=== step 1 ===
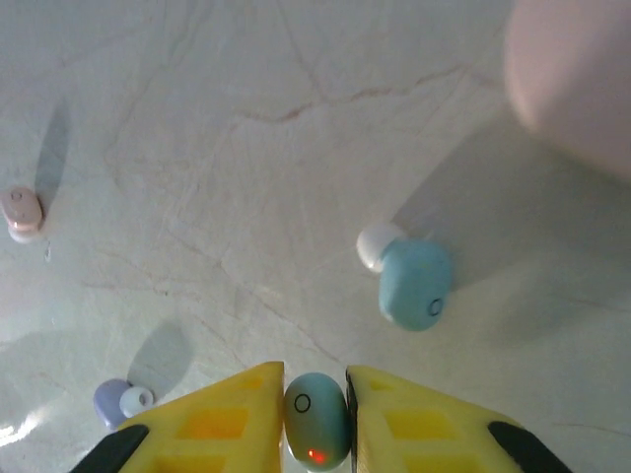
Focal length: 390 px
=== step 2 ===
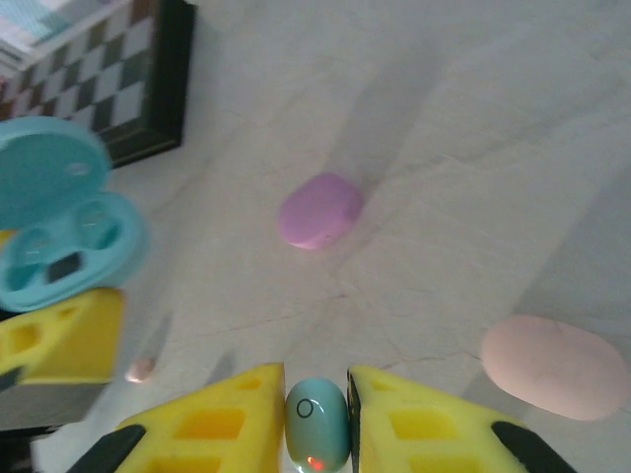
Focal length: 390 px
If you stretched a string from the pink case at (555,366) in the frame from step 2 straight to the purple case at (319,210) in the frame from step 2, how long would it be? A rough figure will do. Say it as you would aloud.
sixteen centimetres
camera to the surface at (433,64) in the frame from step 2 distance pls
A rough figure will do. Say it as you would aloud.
twenty-seven centimetres
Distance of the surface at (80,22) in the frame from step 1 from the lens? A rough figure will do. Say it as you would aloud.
sixteen centimetres
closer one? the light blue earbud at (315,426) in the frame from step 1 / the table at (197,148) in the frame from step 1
the light blue earbud
